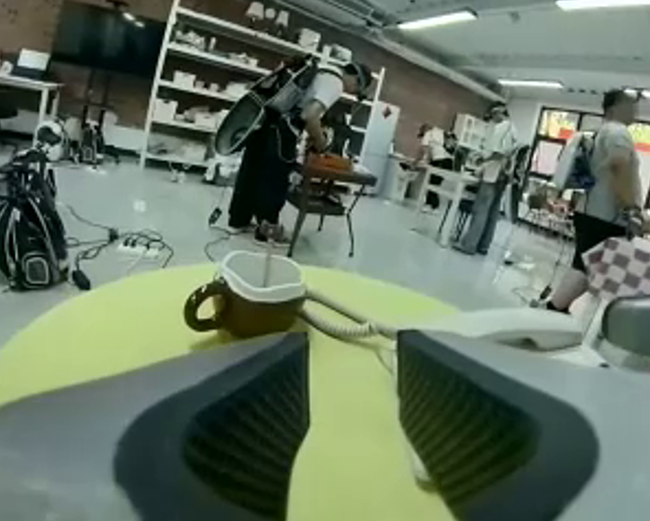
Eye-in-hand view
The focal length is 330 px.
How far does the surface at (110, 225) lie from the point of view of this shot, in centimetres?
194.6 centimetres

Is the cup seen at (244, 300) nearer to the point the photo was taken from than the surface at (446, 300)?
yep

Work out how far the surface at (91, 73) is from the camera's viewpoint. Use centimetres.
281.0 centimetres

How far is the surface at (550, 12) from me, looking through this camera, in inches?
88.7 inches

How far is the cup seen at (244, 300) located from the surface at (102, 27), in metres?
4.068 metres

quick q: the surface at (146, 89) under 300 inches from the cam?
yep

